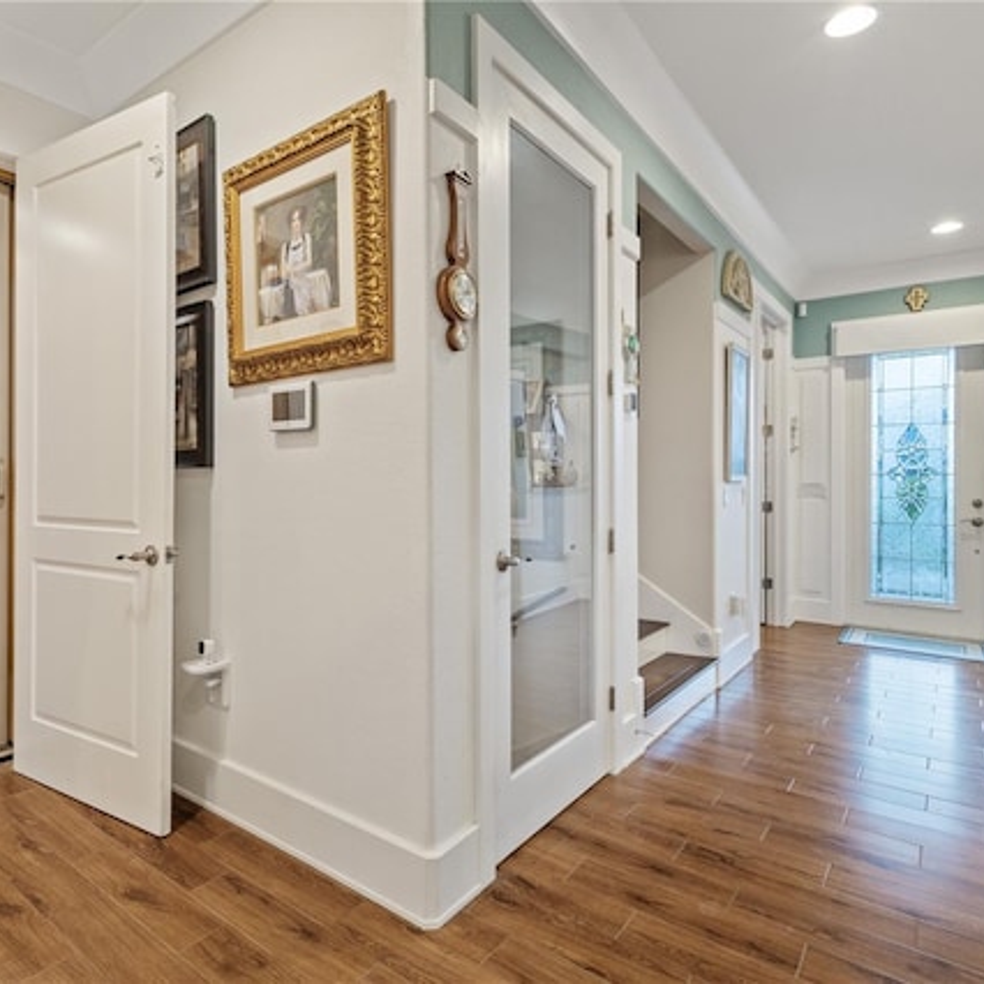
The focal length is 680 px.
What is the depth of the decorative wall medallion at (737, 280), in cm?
398.6
